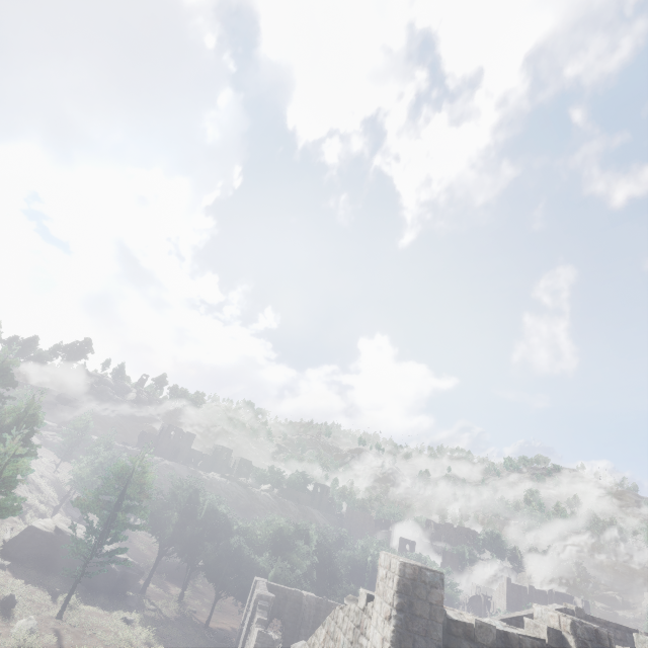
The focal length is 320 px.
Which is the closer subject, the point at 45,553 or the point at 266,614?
the point at 266,614

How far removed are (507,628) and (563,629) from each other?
141 cm

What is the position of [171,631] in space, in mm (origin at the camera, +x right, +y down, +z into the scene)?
(-14102, 28438, 29984)

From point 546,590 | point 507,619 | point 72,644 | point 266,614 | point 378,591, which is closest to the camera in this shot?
point 378,591

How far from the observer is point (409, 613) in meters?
7.97

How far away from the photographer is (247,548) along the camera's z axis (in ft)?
125

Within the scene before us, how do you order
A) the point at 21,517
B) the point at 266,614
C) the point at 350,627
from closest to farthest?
the point at 350,627 → the point at 266,614 → the point at 21,517

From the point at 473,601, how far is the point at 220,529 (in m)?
64.8

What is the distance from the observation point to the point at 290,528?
42.8 m

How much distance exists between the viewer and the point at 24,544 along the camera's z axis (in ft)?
91.7

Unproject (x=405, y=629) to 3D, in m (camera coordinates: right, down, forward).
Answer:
(1.96, 7.35, 7.80)

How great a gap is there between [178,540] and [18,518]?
16.9 m

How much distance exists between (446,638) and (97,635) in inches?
1117

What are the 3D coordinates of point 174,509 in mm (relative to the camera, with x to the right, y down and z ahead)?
(-18293, 22758, 39688)

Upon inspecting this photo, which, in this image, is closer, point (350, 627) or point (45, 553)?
point (350, 627)

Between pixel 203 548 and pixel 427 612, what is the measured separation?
43188mm

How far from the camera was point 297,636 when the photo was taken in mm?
29656

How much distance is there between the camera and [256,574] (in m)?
36.7

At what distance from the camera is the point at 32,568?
27.4 m

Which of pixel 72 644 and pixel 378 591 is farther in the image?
pixel 72 644

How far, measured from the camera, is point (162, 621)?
31188mm

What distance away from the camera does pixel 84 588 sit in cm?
2934

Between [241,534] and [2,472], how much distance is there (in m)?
30.7
